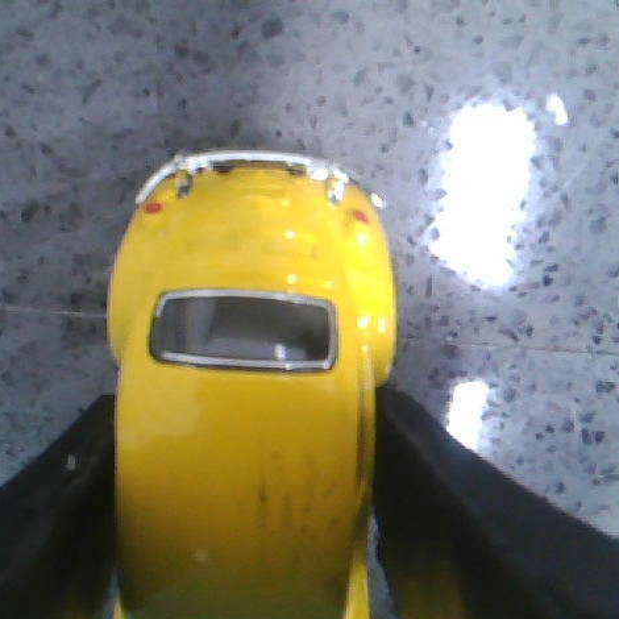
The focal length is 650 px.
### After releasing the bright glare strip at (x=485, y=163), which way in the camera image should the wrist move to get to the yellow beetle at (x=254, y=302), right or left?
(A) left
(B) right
(A)

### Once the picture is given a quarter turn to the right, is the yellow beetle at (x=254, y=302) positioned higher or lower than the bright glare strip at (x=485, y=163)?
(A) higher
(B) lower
(A)

